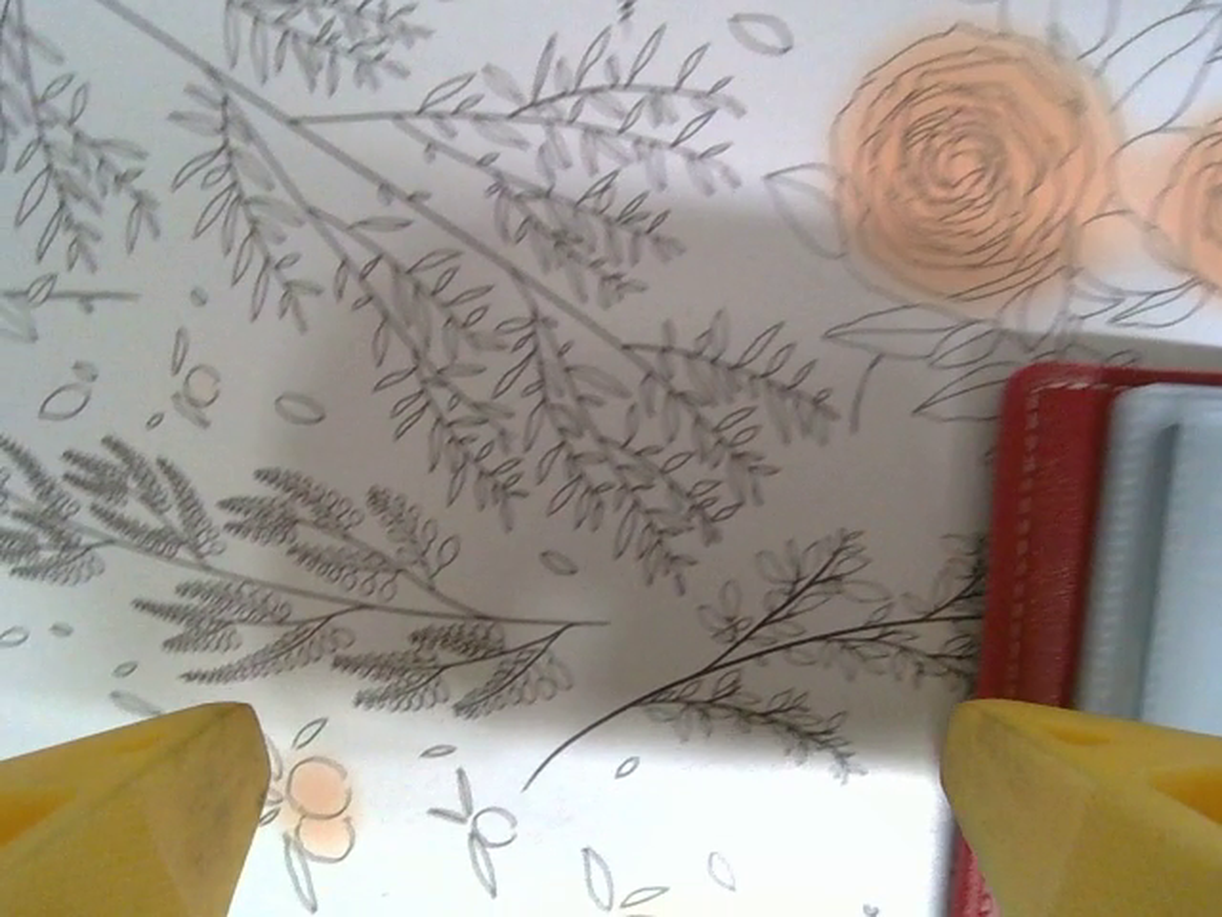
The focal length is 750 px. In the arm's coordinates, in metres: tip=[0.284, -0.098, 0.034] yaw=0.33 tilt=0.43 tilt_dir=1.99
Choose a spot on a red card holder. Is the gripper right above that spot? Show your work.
Red card holder: pixel (1054, 402)
Where the gripper would land: (636, 678)
Offset right in the image ≈ 0.060 m
Offset up in the image ≈ 0.042 m
Image right, in the arm's axes = (cos(yaw), sin(yaw)) = (cos(0.33), sin(0.33)) = (0.946, 0.324)
Image up, in the arm's axes = (-sin(yaw), cos(yaw)) = (-0.324, 0.946)
Move = offset right × image right + offset up × image up = 0.060 × (0.946, 0.324) + 0.042 × (-0.324, 0.946) = (0.043, 0.059) m
Target = tip + move = (0.284, -0.098) + (0.043, 0.059) = (0.327, -0.039) m
Distance to move = √(0.043² + 0.059²) = 0.073 m
Lined up (within 0.02 m)? 0.073 ≥ 0.02, so no
